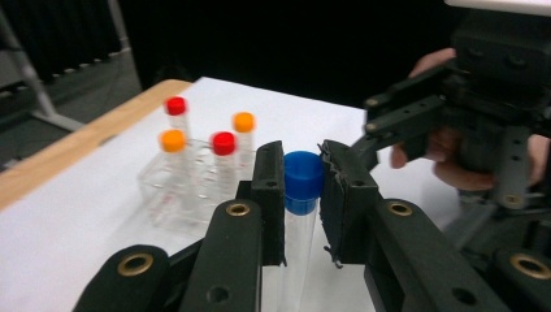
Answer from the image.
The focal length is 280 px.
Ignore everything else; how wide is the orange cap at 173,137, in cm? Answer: 2.0
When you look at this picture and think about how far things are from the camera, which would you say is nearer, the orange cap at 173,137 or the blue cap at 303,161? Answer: blue cap
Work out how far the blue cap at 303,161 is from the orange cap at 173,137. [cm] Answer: 17.9
